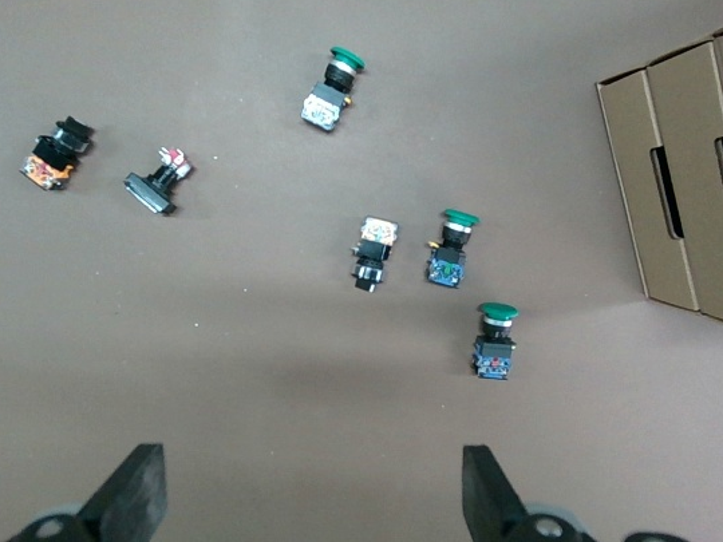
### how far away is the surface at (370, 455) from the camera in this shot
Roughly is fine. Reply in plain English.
The surface at (370, 455) appears at a camera distance of 59 cm.

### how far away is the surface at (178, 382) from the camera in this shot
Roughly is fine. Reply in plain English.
The surface at (178, 382) appears at a camera distance of 57 cm.

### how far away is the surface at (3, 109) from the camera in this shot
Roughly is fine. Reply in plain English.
The surface at (3, 109) appears at a camera distance of 53 cm.

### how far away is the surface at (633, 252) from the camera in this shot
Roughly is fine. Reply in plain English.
The surface at (633, 252) appears at a camera distance of 57 cm.

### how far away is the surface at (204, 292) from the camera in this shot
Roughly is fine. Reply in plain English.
The surface at (204, 292) appears at a camera distance of 56 cm.

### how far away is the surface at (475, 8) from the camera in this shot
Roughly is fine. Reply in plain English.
The surface at (475, 8) appears at a camera distance of 53 cm.

